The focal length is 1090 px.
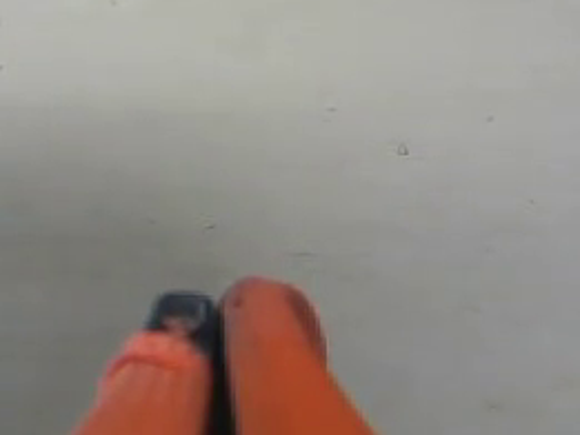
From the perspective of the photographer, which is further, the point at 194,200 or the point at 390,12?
the point at 390,12

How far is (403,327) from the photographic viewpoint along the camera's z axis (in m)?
0.343

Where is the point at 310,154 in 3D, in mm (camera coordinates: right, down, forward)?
(8, -24, 410)

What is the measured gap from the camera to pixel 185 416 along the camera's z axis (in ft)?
0.297

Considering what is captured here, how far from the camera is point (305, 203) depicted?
15.30 inches

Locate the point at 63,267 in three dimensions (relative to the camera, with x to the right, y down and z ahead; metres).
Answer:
(-0.076, 0.017, 0.369)

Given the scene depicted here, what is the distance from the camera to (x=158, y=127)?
1.398 ft

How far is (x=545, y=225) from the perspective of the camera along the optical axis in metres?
0.376

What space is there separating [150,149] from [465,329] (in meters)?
0.142

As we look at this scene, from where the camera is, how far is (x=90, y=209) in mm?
391

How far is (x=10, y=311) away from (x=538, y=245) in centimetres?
17.3

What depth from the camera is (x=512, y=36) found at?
46.2cm

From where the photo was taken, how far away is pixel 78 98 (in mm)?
444

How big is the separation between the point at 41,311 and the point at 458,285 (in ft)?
0.437

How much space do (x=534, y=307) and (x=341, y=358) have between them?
6.3 cm

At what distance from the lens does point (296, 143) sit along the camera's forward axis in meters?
0.415

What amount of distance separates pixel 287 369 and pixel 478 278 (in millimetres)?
266

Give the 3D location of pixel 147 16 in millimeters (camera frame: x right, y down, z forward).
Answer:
(-65, -91, 490)

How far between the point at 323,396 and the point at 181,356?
0.013 m

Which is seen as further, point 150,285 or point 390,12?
point 390,12
